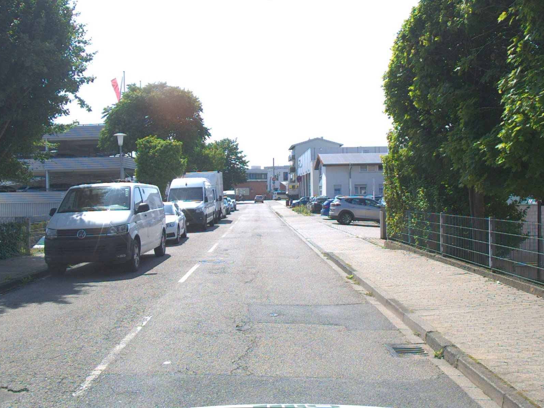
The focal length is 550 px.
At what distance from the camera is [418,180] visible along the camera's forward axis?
15.5 meters

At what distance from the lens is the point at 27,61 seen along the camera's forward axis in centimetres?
1198

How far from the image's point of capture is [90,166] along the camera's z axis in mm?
54517

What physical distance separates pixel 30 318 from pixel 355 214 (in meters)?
27.0

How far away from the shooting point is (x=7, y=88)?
12.5m

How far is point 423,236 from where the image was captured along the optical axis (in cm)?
1372

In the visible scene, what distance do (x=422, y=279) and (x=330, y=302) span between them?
2.20 m

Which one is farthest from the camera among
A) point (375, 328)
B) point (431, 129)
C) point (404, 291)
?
point (431, 129)

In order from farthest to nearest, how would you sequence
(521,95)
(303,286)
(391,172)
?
(391,172) > (303,286) > (521,95)

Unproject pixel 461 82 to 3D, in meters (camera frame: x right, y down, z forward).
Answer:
(4.08, -2.50, 11.87)

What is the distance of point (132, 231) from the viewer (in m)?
11.7

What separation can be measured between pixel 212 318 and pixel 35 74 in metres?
9.34

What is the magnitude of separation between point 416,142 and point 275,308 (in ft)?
23.6

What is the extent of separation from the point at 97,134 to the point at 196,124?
35.1 ft

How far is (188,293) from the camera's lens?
29.2 ft

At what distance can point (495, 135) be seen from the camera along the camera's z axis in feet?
30.4

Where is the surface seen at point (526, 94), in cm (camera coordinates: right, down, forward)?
(370, -151, 800)

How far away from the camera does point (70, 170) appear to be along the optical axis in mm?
55030

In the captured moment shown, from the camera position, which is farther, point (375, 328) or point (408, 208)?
point (408, 208)

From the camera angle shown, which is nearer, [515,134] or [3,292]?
[515,134]

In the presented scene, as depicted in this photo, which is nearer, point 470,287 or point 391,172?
point 470,287

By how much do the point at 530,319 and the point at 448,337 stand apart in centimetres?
129

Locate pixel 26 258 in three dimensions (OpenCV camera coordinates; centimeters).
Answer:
(-645, 136, 1438)
